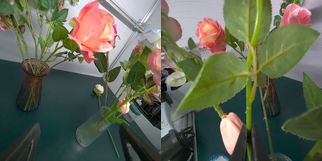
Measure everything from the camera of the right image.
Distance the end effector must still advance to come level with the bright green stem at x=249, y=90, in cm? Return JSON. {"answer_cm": 0.7}
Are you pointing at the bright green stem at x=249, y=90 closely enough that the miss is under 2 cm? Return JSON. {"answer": false}
